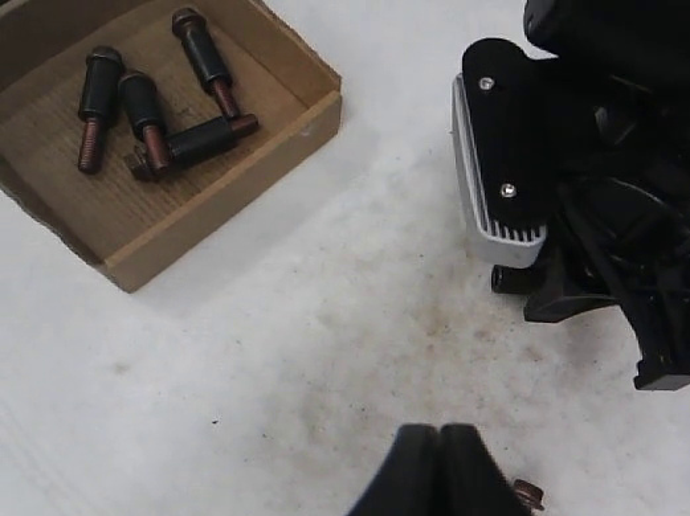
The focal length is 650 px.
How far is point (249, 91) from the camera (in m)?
0.392
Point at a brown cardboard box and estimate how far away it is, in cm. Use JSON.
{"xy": [127, 225], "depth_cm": 35.3}
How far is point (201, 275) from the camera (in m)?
0.350
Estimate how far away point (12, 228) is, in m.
0.345
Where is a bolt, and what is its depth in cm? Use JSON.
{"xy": [98, 102], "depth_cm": 35.9}
